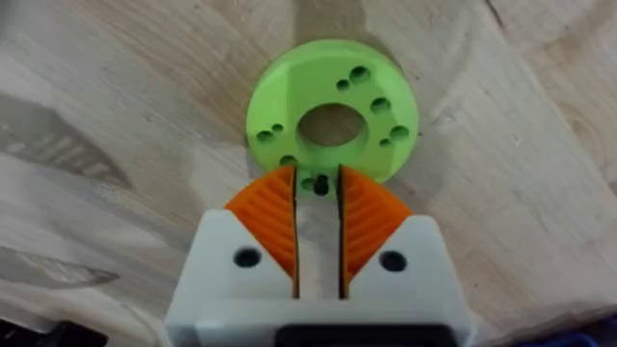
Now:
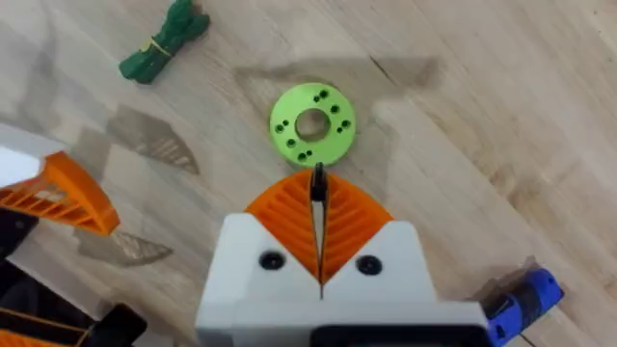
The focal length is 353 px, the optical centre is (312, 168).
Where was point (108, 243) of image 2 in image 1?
[19, 265]
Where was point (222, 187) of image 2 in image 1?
[175, 207]
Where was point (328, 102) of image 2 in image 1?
[365, 91]
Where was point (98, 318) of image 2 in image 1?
[43, 331]
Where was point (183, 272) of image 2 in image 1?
[140, 296]
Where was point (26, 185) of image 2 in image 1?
out of view
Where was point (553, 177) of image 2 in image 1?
out of view
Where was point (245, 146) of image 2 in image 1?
[205, 151]
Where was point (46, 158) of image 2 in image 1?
out of view
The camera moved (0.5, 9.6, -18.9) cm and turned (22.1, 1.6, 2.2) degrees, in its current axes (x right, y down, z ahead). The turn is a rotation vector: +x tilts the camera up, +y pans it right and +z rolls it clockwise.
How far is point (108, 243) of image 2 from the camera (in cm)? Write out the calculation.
Same point in image 1: (19, 265)
Lens distortion: small
Corrected for the turn = (19, 265) rotated by (-22.1, -1.6, -2.2) degrees = (-60, 460)
Parallax in y = 460 − 243 = 217 px
Pixels from centre = 460 − 168 = 292 px
Depth = (focal length × move down − pixels from centre × move ahead) ÷ parallax = (353 × 9.6 − 292 × (-18.9)) ÷ 217 = (3388.8 − (-5518.8)) ÷ 217 = 8907.6 ÷ 217 = 41.0 cm
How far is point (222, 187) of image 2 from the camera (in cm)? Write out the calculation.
Same point in image 1: (175, 207)
Lens distortion: small
Corrected for the turn = (175, 207) rotated by (-22.1, -1.6, -2.2) degrees = (149, 367)
Parallax in y = 367 − 187 = 180 px
Pixels from centre = 367 − 168 = 199 px
Depth = (focal length × move down − pixels from centre × move ahead) ÷ parallax = (353 × 9.6 − 199 × (-18.9)) ÷ 180 = (3388.8 − (-3761.1)) ÷ 180 = 7149.9 ÷ 180 = 39.7 cm
